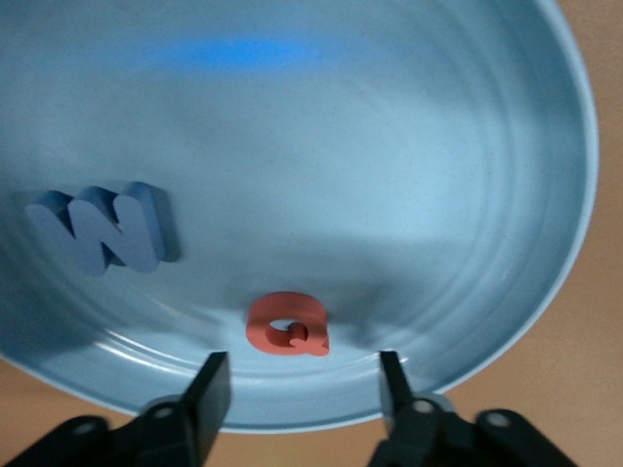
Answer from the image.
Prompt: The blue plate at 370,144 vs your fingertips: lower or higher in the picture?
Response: The blue plate at 370,144 is higher in the picture.

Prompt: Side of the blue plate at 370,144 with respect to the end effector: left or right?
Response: The blue plate at 370,144? right.

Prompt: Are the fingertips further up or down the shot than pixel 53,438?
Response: The fingertips are further up in the shot.

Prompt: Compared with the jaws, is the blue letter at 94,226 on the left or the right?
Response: That's left.

